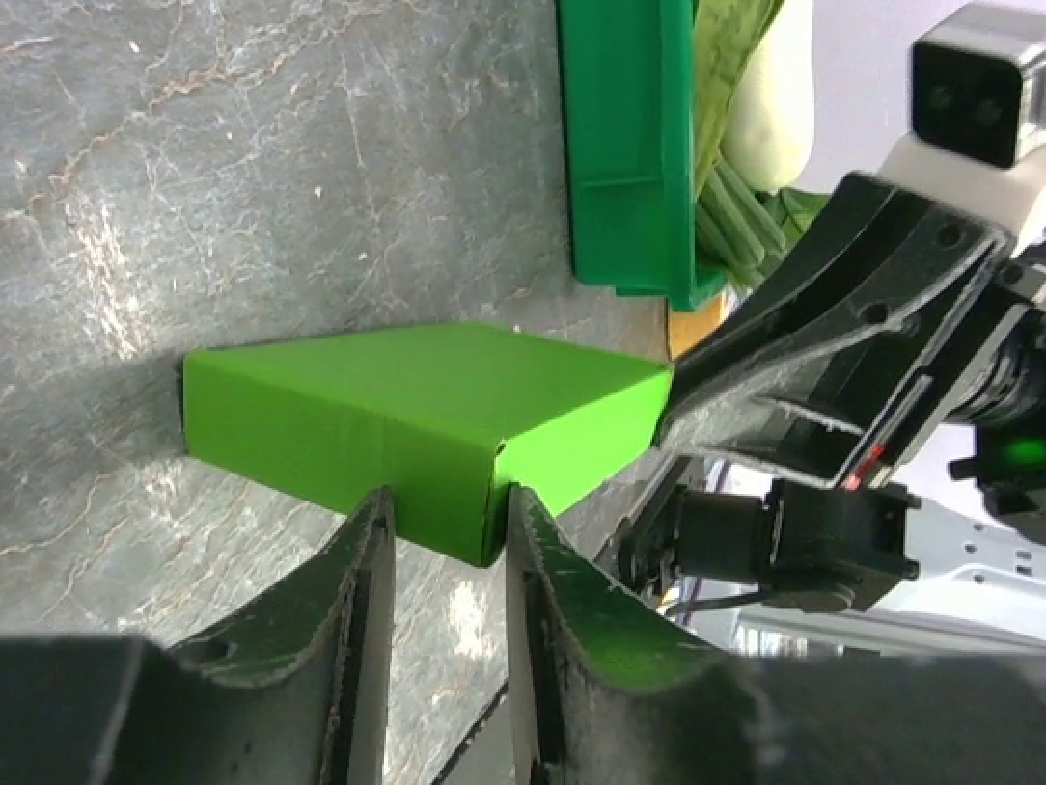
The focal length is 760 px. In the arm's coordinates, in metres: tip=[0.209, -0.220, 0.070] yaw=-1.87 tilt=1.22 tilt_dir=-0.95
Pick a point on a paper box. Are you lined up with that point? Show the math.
Paper box: pixel (454, 413)
Going straight down, the gripper lands at: (447, 509)
Gap right in the image ≈ 0.003 m
Gap up in the image ≈ 0.019 m
Image right, in the arm's axes = (cos(yaw), sin(yaw)) = (cos(-1.87), sin(-1.87)) = (-0.295, -0.956)
Image up, in the arm's axes = (-sin(yaw), cos(yaw)) = (0.956, -0.295)
Move = gap right · image right + gap up · image up = 0.003 · (-0.295, -0.956) + 0.019 · (0.956, -0.295) = (0.017, -0.008) m
Target = tip + move = (0.209, -0.220) + (0.017, -0.008) = (0.226, -0.228) m
Length of the move = √(0.017² + (-0.008)²) = 0.019 m
Lined up (within 0.02 m)? 0.019 < 0.02, so yes
